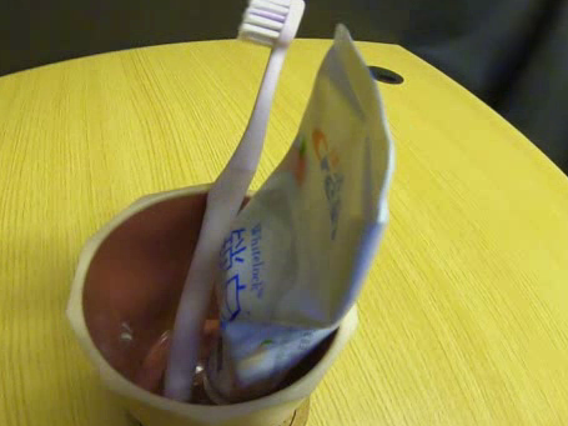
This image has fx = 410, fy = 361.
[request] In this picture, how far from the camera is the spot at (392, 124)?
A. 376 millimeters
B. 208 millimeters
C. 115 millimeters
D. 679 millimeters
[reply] A
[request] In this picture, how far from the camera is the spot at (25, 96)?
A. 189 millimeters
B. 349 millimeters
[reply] B
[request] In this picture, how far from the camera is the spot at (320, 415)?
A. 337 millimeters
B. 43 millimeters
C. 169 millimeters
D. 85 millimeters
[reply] C
